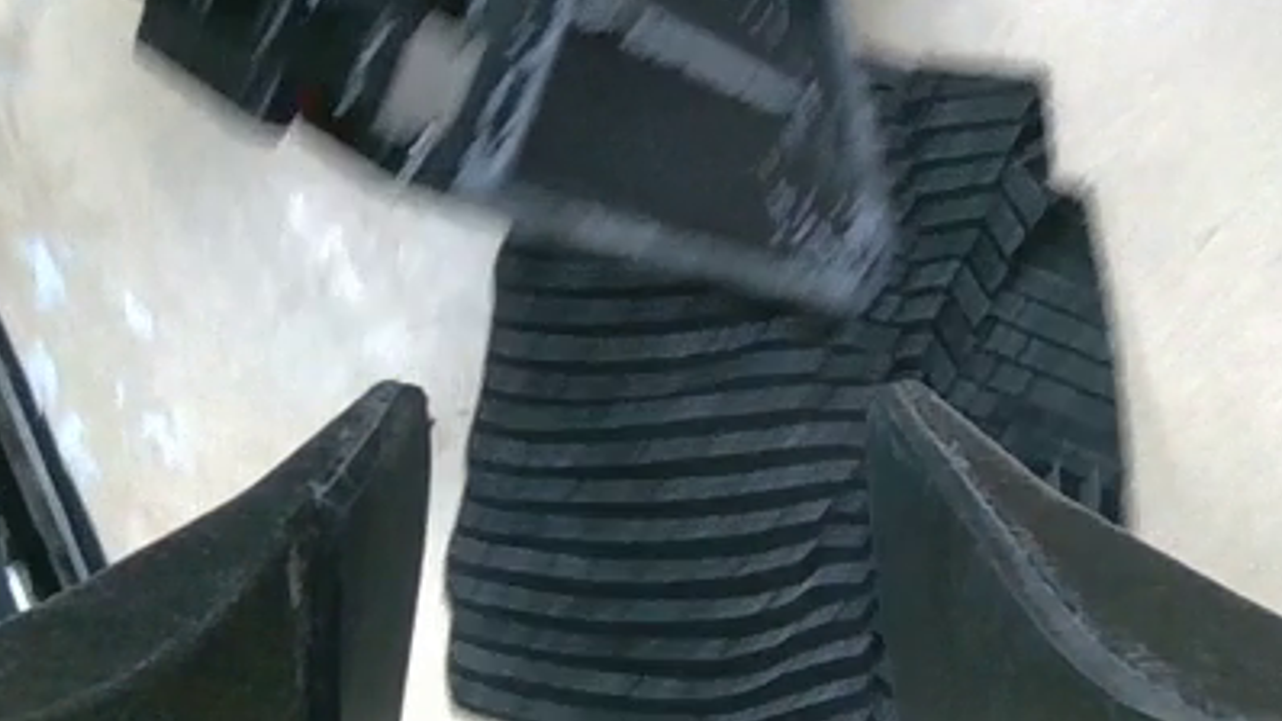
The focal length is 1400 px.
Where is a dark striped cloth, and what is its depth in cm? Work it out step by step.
Location: (661, 552)
Edges: (471, 443), (1114, 401)
Size in pixels = √((1114 − 471)² + (443 − 401)²) = 644 px
True size ≈ 9.6 cm
Distance = focal length × true size ÷ size in pixels = 1400 × 9.6 ÷ 644 = 20.9 cm
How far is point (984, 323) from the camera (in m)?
0.209
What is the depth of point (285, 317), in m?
0.238
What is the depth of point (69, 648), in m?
0.078
